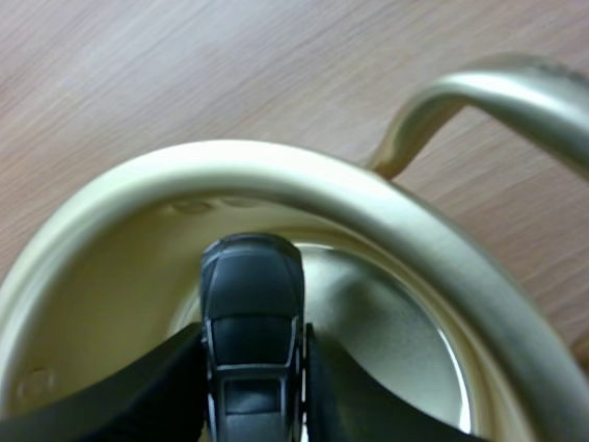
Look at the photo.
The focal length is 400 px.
Question: From this vantage point, how far off is the small dark grey toy car located at (250, 339)?
Answer: 9.7 cm.

Question: Tell me how far into the scene the surface at (177, 290) sits, measured from the camera.
Answer: 16.0 cm.

Question: Please give distance of the surface at (158, 295) from the small dark grey toy car located at (250, 339).
Answer: 7.2 cm.

Question: Guess how far the surface at (431, 120) is from the lens.
Answer: 13.9 cm.

